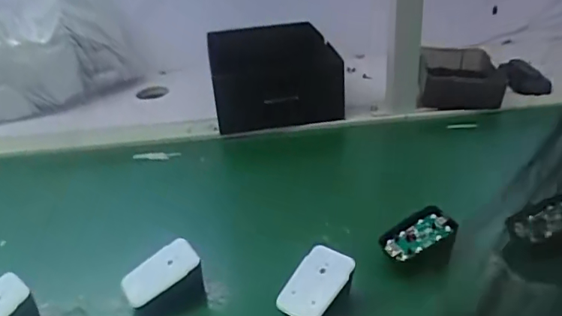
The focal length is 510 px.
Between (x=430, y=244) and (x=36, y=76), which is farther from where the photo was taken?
(x=36, y=76)

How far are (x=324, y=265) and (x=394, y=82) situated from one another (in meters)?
0.621

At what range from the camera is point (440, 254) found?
1.565ft

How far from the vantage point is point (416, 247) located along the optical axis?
47.7 centimetres

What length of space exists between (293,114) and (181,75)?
0.727ft

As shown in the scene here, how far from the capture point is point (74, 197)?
731 mm

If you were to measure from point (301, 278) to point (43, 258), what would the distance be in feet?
1.612

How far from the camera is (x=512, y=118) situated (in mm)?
739

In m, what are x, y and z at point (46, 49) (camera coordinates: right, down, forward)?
(-0.343, -0.159, 0.744)

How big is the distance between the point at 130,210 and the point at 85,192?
6.9 cm

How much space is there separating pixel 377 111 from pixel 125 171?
374 millimetres

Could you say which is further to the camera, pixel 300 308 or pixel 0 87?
pixel 0 87

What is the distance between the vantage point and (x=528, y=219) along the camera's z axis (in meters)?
0.500

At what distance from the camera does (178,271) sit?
448mm

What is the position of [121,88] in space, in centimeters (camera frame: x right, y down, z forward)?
(-27.0, -11.8, 86.2)

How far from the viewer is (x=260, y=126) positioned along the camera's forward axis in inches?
29.09

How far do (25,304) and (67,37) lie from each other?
17.67 inches

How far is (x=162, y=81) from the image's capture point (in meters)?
0.893

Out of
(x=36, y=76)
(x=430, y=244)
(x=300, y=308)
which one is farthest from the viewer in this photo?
(x=36, y=76)

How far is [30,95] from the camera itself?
78.9 centimetres

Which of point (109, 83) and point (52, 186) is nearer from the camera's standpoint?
point (52, 186)

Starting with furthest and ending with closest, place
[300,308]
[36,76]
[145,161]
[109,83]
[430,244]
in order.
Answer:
[109,83] → [36,76] → [145,161] → [430,244] → [300,308]

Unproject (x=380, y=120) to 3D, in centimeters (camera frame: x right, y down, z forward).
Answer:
(14.5, -5.5, 73.9)
